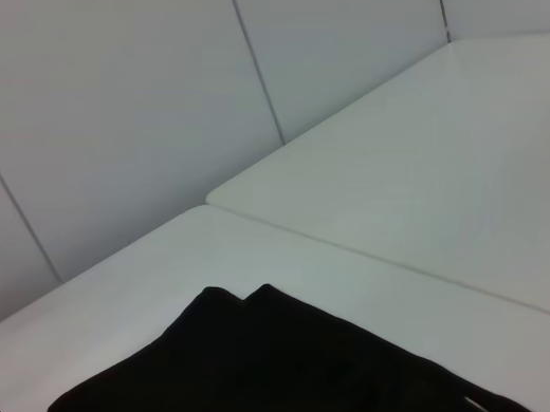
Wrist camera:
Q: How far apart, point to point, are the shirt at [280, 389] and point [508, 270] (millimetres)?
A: About 211 millimetres
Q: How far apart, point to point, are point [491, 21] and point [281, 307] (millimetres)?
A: About 698 millimetres
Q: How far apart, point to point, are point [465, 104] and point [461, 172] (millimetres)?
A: About 202 millimetres
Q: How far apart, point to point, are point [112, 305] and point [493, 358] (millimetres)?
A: About 431 millimetres
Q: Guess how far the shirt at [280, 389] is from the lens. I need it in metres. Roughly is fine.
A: About 0.50 metres
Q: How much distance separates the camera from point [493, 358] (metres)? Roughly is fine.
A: About 0.45 metres
